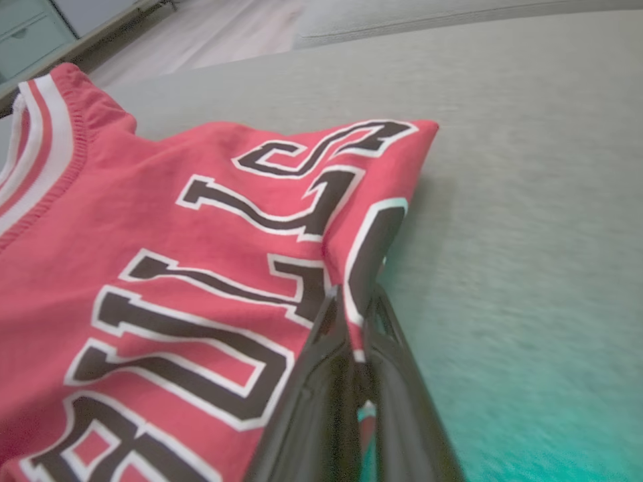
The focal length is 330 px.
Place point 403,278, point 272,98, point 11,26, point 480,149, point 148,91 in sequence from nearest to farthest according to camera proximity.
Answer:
point 403,278
point 480,149
point 272,98
point 148,91
point 11,26

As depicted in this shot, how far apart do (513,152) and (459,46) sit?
4.74 inches

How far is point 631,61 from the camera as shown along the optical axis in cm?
15.5

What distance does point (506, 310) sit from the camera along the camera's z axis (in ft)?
0.300

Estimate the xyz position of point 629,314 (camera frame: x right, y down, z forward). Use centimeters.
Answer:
(8.5, 2.0, 8.1)

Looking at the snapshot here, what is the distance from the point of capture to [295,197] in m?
0.124

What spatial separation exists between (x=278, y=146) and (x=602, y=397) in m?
0.140

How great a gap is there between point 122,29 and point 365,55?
9.560 feet

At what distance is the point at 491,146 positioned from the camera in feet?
0.447

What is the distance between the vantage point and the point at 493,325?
0.090 m

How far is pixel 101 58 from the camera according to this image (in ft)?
7.176

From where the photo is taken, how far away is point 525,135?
135mm

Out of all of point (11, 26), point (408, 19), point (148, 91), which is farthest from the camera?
point (11, 26)

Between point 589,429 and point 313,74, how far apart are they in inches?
9.58

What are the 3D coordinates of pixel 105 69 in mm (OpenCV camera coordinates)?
(-1201, -956, 1997)

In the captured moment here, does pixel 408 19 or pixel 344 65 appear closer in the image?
pixel 344 65

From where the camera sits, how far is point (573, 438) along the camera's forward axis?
0.226 ft

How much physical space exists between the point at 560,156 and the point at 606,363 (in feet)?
0.269

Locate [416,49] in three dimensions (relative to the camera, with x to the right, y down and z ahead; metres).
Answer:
(0.063, -0.127, 0.225)

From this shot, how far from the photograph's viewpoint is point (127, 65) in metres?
1.901

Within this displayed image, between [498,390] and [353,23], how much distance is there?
1.555ft

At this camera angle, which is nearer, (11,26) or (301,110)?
(301,110)

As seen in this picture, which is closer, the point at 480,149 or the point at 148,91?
the point at 480,149
